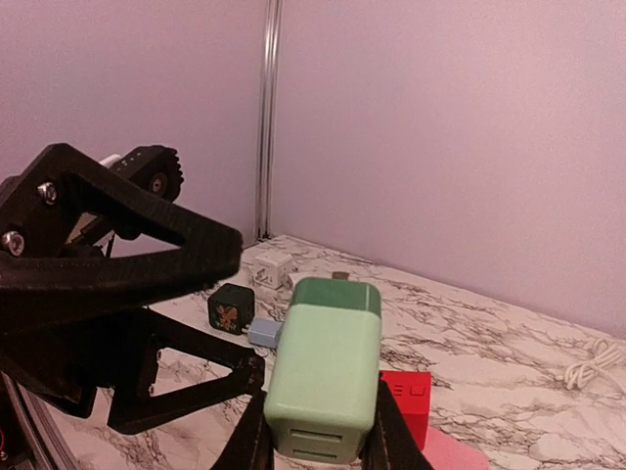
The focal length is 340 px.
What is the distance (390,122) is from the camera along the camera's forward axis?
0.709 metres

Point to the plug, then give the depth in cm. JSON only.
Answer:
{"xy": [272, 268], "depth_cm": 62.6}

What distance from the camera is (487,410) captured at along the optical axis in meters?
0.354

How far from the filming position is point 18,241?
0.072 meters

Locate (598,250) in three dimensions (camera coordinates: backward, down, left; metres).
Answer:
(-0.495, 0.035, -0.582)

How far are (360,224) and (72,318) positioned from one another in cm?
76.2

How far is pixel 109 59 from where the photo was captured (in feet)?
1.637

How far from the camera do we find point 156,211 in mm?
92

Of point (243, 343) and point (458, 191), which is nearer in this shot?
point (243, 343)

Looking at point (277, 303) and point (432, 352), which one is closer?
point (432, 352)

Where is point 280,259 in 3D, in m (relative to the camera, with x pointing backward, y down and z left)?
(-0.637, 0.051, 0.047)

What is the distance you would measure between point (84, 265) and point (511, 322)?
2.214ft

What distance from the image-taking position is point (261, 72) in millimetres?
853

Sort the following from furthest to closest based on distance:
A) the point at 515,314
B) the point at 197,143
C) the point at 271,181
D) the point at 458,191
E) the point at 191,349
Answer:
the point at 271,181 > the point at 197,143 > the point at 458,191 > the point at 515,314 > the point at 191,349

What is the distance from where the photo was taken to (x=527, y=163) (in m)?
0.556

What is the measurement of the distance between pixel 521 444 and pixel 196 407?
0.392 m

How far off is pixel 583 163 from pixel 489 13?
353mm

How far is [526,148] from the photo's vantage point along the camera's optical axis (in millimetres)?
550
